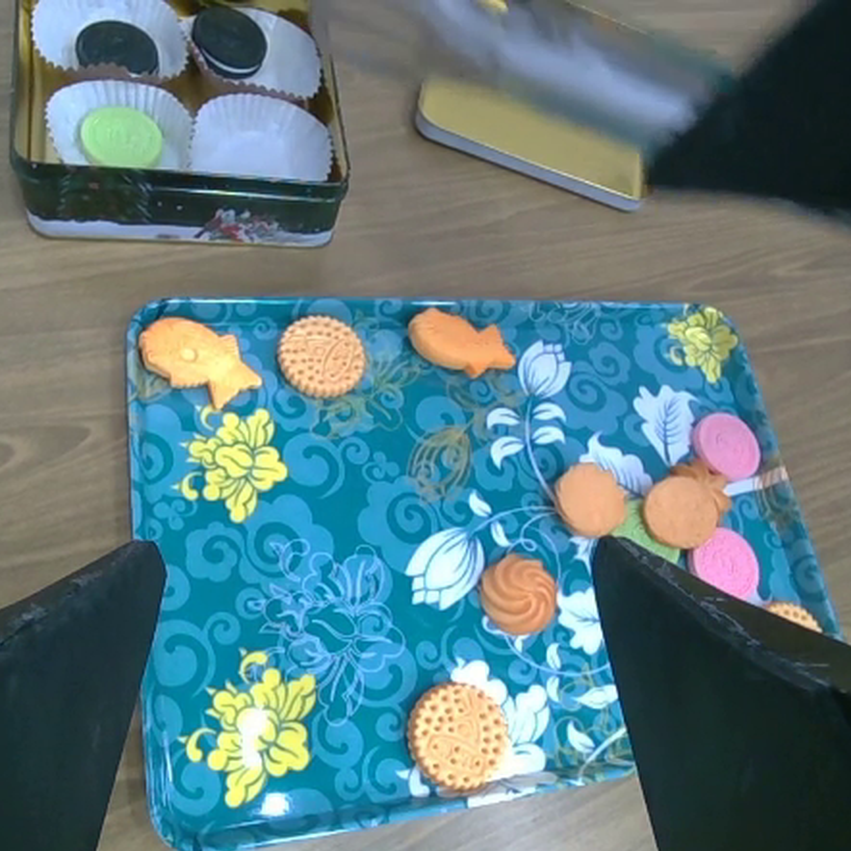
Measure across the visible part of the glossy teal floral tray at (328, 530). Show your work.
True size: about 26.7 cm
Opposite edges: (472, 303), (495, 800)
Apparent size = sqrt((495 - 472)^2 + (800 - 303)^2) = 498 px
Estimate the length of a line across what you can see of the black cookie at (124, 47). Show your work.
True size: about 4.3 cm
Opposite edges: (78, 40), (156, 52)
Apparent size = sqrt((156 - 78)^2 + (52 - 40)^2) = 79 px
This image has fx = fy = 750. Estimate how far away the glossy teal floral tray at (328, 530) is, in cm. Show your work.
Depth = focal length * true size / apparent size = 750 * 26.7 / 498 = 40.2 cm
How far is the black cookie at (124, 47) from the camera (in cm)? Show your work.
Depth = focal length * true size / apparent size = 750 * 4.3 / 79 = 40.8 cm
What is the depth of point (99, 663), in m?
0.117
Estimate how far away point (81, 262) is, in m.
0.401
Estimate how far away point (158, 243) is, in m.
0.417
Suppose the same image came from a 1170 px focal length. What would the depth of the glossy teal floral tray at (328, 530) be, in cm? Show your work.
Depth = focal length * true size / apparent size = 1170 * 26.7 / 498 = 62.7 cm
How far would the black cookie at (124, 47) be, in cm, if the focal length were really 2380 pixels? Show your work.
Depth = focal length * true size / apparent size = 2380 * 4.3 / 79 = 129.5 cm
